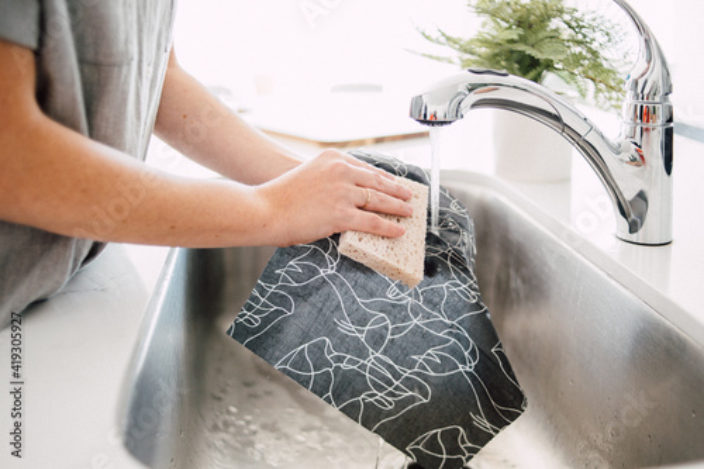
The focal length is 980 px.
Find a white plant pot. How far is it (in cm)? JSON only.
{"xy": [530, 149], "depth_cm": 142.0}
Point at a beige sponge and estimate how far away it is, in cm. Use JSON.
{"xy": [394, 248], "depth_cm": 114.0}
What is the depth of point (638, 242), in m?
1.211
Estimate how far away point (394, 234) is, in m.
1.145
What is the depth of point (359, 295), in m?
1.132
